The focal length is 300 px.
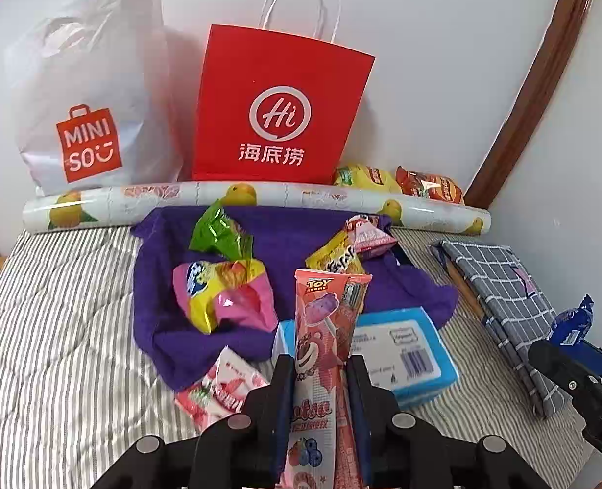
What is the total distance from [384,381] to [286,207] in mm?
278

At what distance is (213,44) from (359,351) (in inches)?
14.93

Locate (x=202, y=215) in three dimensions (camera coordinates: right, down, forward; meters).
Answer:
(-0.130, -0.040, 0.382)

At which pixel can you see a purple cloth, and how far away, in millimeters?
(285, 241), 414 millimeters

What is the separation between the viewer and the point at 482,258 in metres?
0.473

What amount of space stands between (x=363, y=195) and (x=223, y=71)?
0.913 ft

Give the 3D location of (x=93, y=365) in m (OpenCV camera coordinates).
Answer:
(-0.199, 0.104, 0.218)

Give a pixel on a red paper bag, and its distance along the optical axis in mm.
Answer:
(280,104), 381 mm

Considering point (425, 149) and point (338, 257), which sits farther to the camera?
point (425, 149)

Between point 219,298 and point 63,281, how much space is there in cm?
21.8

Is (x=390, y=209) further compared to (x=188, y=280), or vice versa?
(x=390, y=209)

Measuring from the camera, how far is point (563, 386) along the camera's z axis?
4.26 inches

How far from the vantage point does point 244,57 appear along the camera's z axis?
1.063 ft

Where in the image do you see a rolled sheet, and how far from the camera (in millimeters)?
[251, 200], 403 millimeters

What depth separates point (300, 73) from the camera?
35.6cm

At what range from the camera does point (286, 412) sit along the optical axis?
3.25 inches

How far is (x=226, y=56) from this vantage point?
31.7 centimetres

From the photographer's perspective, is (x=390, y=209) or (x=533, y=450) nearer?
(x=533, y=450)

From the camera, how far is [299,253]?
15.77 inches

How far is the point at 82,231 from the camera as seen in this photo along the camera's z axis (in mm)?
346

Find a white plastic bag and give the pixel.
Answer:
(89, 94)

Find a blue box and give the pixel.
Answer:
(408, 354)
